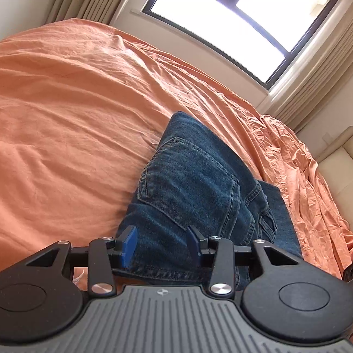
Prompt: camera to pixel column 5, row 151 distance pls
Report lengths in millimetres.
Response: About 170 millimetres from the camera.

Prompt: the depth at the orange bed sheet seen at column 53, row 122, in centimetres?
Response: Somewhere near 24 centimetres.

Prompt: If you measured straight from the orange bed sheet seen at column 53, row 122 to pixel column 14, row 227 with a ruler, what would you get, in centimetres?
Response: About 17 centimetres.

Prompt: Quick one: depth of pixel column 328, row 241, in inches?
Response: Around 23 inches.

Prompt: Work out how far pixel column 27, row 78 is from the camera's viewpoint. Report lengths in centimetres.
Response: 25 centimetres.

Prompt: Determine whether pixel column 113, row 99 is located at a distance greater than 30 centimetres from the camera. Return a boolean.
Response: True

